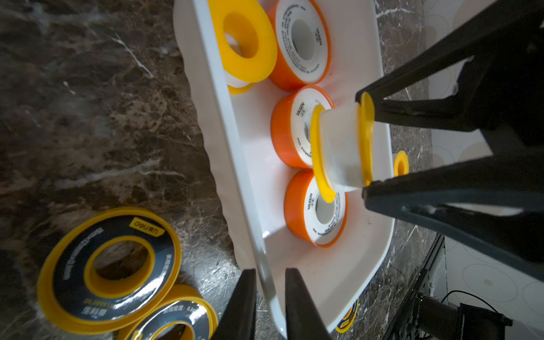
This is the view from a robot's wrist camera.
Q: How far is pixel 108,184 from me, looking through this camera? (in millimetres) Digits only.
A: 107
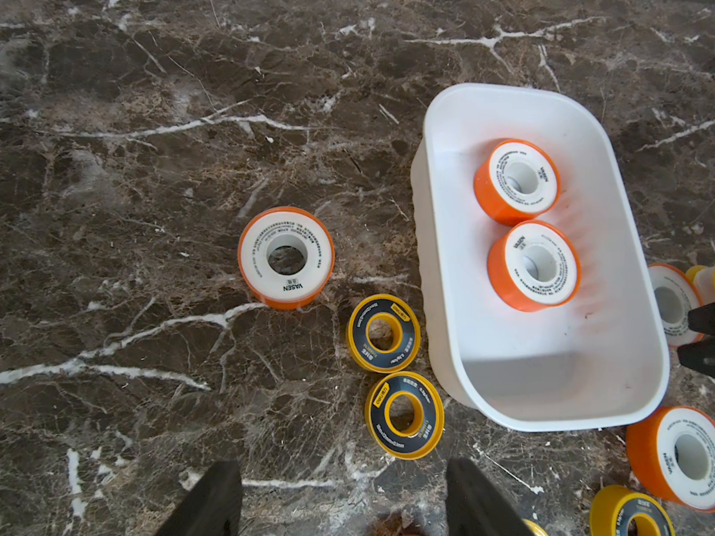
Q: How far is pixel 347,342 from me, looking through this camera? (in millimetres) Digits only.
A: 257
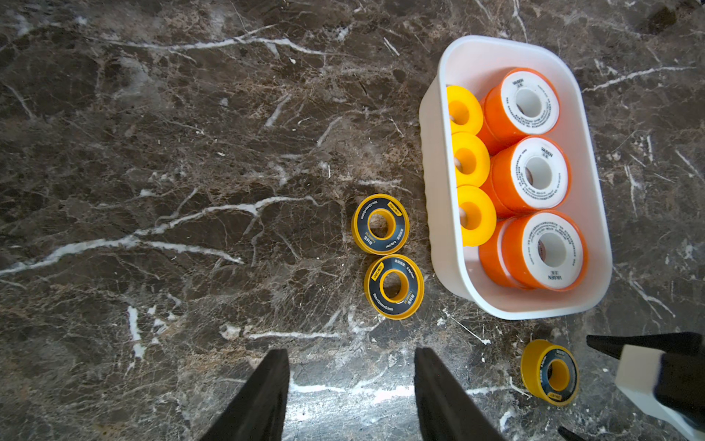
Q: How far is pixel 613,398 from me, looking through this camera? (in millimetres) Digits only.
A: 285
